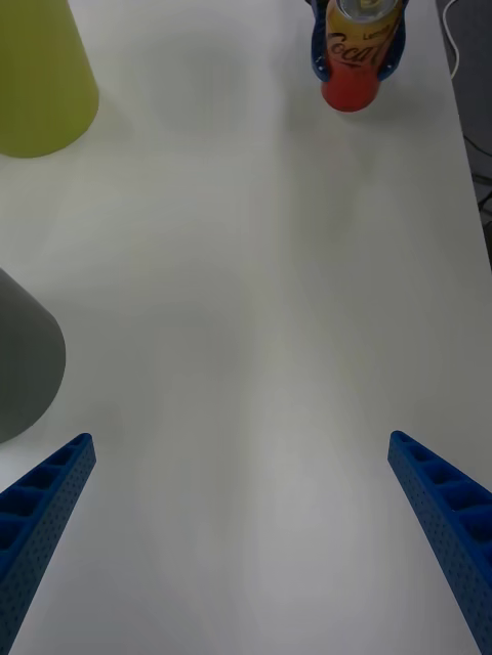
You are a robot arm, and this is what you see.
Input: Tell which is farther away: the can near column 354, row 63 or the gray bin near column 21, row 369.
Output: The can.
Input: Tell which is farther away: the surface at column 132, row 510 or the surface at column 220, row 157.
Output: The surface at column 220, row 157.
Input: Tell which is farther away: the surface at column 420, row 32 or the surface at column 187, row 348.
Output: The surface at column 420, row 32.
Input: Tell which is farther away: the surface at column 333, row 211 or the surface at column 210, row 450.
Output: The surface at column 333, row 211.
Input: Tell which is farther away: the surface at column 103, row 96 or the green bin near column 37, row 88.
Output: The surface at column 103, row 96.
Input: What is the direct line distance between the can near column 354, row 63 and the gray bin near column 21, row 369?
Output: About 41.5 centimetres.
